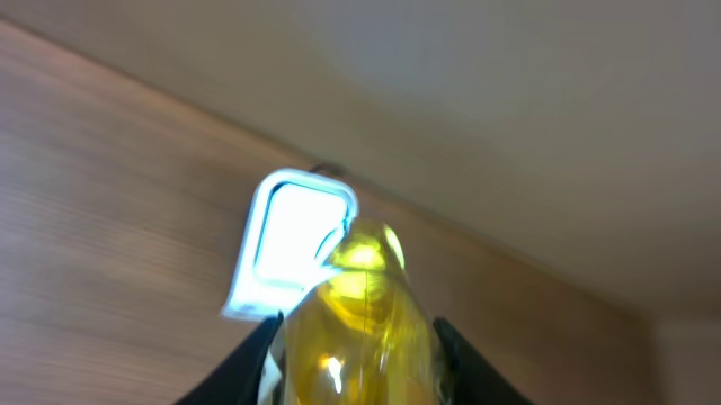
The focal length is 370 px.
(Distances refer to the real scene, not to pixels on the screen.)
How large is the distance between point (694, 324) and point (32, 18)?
0.98m

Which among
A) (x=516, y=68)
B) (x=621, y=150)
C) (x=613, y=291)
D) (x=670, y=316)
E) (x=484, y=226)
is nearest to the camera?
(x=516, y=68)

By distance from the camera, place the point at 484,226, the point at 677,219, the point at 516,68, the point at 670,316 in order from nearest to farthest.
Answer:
the point at 516,68 < the point at 677,219 < the point at 484,226 < the point at 670,316

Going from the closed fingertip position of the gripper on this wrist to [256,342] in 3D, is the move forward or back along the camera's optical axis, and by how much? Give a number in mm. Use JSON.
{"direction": "back", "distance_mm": 19}

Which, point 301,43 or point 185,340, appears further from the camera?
point 185,340

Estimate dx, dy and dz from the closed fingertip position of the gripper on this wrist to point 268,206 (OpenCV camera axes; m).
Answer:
(-0.071, -0.031, 0.202)

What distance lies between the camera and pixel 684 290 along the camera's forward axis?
509mm

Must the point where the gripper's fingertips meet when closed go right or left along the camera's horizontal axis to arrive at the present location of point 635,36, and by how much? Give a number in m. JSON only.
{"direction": "right", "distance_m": 0.167}

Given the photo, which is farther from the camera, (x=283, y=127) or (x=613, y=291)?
(x=613, y=291)

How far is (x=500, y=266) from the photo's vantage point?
0.54 meters

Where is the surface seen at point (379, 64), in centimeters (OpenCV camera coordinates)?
(1.7, -10.4, 27.8)

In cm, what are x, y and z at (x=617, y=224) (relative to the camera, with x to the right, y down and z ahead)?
(28.5, 2.5, 39.5)

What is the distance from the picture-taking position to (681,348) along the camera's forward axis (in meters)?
0.64

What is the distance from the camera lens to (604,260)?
479mm

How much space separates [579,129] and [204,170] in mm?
339

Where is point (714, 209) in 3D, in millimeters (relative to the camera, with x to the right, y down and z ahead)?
(334, 8, 338)

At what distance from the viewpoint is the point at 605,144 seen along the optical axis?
0.975ft

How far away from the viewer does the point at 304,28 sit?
0.26 m

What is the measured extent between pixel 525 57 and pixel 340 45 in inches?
5.12

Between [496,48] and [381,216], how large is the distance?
0.25 meters

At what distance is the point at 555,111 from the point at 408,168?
151 millimetres

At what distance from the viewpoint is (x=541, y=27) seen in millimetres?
225

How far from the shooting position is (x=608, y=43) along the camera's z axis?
8.79 inches

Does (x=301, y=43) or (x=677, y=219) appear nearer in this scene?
(x=301, y=43)

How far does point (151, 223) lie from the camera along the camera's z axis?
323mm

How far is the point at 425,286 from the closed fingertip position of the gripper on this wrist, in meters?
0.38

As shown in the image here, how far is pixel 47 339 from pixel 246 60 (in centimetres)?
25.8
